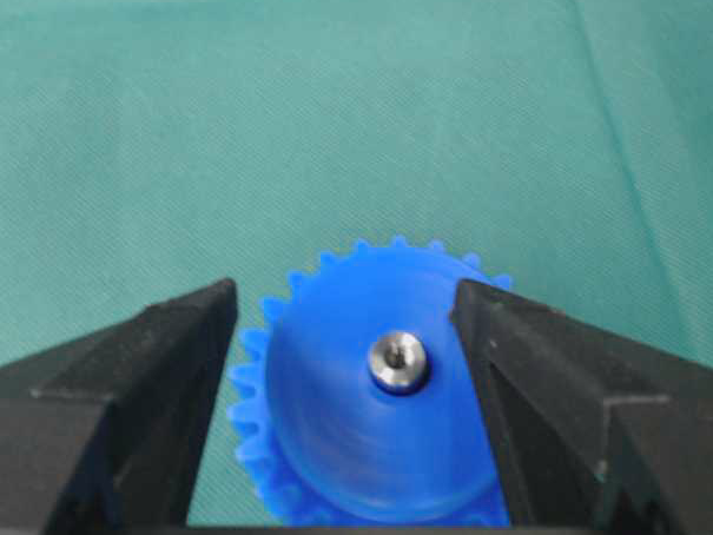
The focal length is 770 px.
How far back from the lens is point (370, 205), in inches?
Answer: 9.3
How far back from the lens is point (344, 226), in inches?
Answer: 9.2
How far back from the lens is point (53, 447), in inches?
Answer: 3.2
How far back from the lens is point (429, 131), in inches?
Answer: 9.8
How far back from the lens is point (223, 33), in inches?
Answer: 10.6
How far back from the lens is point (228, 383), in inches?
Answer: 8.3
